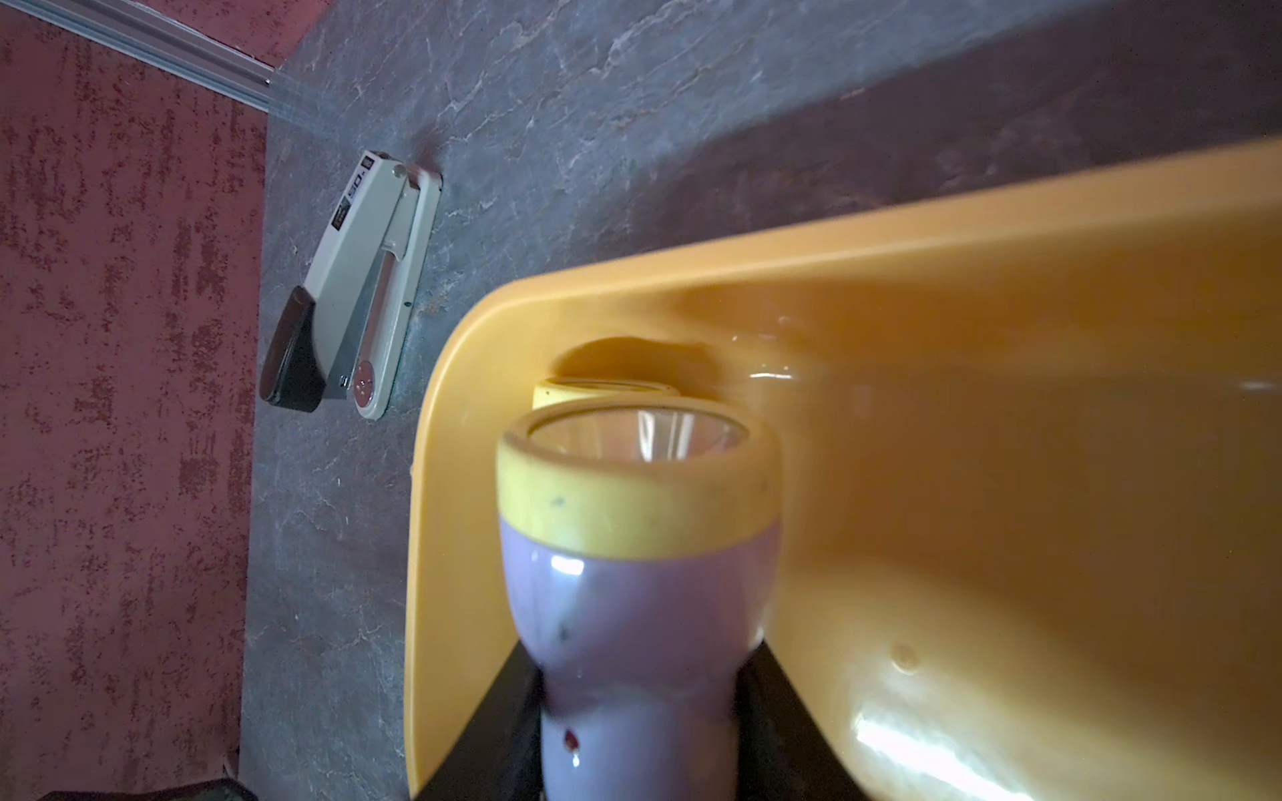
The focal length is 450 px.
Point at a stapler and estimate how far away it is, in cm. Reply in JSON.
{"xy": [344, 318], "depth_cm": 25.7}
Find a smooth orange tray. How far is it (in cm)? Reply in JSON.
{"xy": [1008, 360], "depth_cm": 9.8}
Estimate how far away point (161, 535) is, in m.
0.477
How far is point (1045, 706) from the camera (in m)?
0.094
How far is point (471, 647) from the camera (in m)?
0.146
